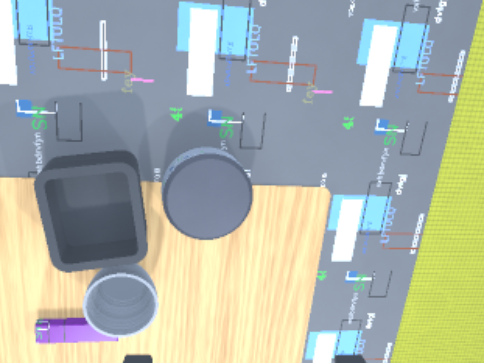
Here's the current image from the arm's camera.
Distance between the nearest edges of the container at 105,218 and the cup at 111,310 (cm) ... 0.5
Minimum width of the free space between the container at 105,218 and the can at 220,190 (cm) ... 1.8
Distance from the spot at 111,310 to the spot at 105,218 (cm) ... 9.7
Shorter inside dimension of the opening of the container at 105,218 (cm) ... 6.9
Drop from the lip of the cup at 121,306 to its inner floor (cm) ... 4.7
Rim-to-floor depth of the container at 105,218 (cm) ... 3.8
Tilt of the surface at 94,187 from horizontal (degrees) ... 0
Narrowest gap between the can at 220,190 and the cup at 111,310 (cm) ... 5.3
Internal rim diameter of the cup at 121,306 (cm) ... 6.4
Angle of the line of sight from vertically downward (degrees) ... 21
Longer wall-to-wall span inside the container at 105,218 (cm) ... 8.0
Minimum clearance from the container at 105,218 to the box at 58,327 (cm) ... 7.9
